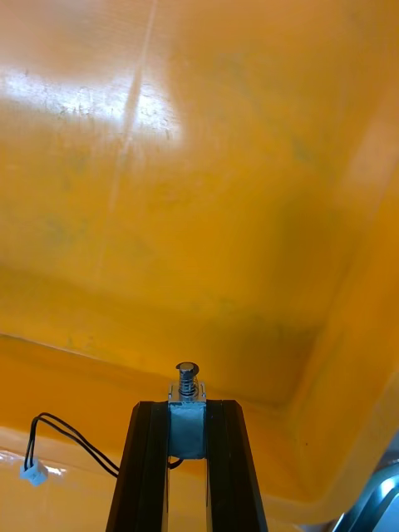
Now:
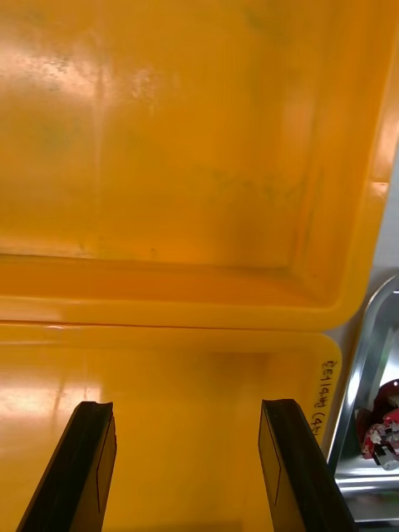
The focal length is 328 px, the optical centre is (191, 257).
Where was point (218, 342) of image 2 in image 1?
[175, 504]
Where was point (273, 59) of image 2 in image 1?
[313, 194]
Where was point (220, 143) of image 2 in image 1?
[234, 271]
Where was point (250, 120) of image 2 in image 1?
[272, 253]
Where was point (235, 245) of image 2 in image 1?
[230, 373]
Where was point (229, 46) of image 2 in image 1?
[263, 174]
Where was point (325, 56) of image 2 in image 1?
[375, 200]
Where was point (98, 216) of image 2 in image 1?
[91, 316]
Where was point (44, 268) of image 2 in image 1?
[25, 364]
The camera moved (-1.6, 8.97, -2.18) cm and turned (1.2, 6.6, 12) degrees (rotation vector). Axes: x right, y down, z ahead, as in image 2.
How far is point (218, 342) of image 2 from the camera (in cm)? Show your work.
Same point in image 1: (175, 504)
Lens distortion: small
Corrected for the turn = (175, 504) rotated by (-1.2, -6.6, -12) degrees = (190, 518)
Parallax in y = 518 - 342 = 176 px
Pixels from centre = 518 - 257 = 261 px
Depth = (focal length * move down - pixels from centre * move ahead) / parallax = (328 * 8.97 - 261 * (-2.18)) / 176 = (2942.16 - (-568.98)) / 176 = 3511.14 / 176 = 19.9 cm
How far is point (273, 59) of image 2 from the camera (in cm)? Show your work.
Same point in image 1: (313, 194)
Lens distortion: small
Corrected for the turn = (313, 194) rotated by (-1.2, -6.6, -12) degrees = (257, 184)
Parallax in y = 184 - 59 = 125 px
Pixels from centre = 184 - 257 = -73 px
Depth = (focal length * move down - pixels from centre * move ahead) / parallax = (328 * 8.97 - (-73) * (-2.18)) / 125 = (2942.16 - 159.14) / 125 = 2783.02 / 125 = 22.3 cm
